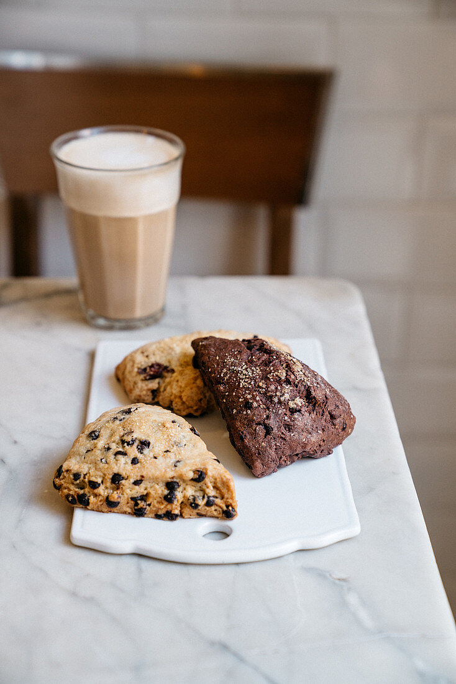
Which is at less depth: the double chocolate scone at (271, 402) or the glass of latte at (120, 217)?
The double chocolate scone.
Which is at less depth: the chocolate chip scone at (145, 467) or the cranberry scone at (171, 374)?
The chocolate chip scone.
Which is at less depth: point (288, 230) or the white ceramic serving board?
The white ceramic serving board.
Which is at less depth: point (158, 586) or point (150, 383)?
Point (158, 586).
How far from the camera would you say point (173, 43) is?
84.0 cm.
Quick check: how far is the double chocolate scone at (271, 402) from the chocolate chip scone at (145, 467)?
8.1 cm.
